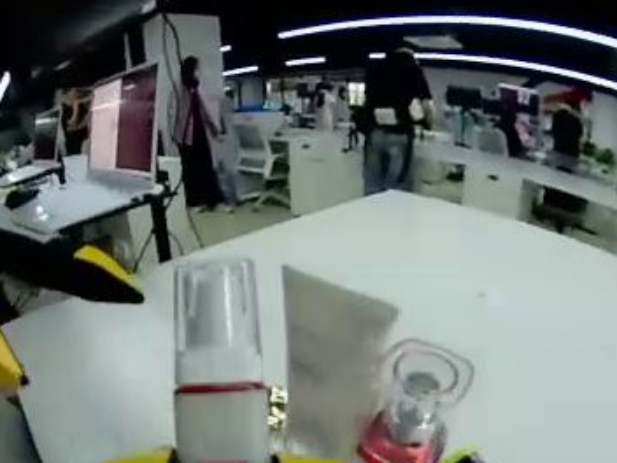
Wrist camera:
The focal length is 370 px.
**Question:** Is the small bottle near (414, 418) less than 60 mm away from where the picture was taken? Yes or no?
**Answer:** no

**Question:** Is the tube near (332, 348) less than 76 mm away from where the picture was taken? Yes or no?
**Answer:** no

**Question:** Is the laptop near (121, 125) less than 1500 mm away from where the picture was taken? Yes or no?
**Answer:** yes

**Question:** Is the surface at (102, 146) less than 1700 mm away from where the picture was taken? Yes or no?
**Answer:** yes

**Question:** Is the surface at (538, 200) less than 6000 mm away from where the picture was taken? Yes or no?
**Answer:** yes

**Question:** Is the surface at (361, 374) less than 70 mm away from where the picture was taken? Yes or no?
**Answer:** no

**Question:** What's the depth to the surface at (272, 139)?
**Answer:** approx. 3308 mm

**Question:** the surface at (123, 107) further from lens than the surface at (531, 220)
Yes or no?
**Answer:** no

